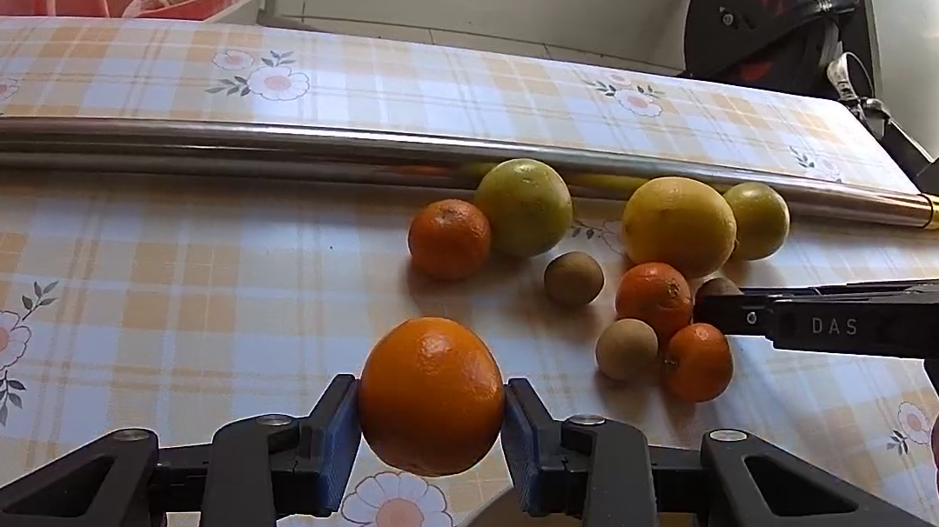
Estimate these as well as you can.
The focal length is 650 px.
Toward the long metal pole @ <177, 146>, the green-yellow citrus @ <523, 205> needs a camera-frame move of 17 centimeters to the left, 3 centimeters up and 0 centimeters back.
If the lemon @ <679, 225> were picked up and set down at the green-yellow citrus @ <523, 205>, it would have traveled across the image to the left.
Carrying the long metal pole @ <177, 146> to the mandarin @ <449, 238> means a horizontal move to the right in the frame.
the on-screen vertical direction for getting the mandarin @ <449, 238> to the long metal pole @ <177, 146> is up
